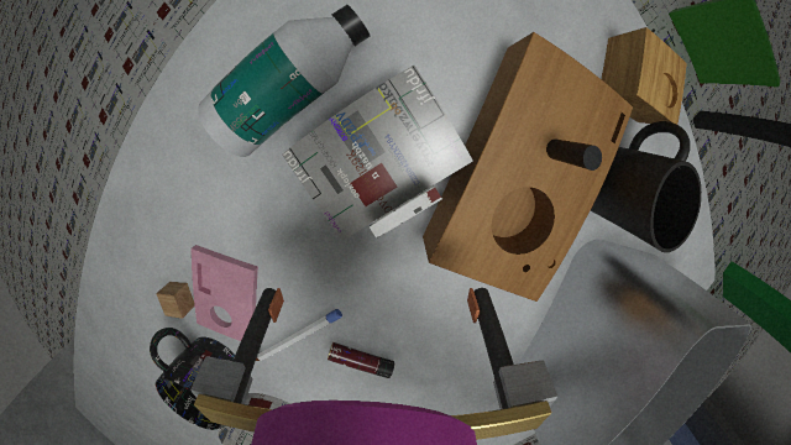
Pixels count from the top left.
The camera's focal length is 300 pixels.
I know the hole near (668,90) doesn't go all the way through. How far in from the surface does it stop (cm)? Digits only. 0.6
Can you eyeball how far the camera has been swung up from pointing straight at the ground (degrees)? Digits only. 19
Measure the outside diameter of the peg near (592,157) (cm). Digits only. 1.5
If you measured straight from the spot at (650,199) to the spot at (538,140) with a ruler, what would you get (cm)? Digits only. 9.0
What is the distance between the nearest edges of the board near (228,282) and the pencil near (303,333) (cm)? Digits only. 1.5
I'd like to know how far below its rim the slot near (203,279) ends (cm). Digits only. 0.8
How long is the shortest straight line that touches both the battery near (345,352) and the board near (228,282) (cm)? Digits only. 8.8
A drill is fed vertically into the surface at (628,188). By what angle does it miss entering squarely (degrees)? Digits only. 90
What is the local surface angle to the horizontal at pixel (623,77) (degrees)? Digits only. 90
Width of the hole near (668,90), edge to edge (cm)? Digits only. 3.1
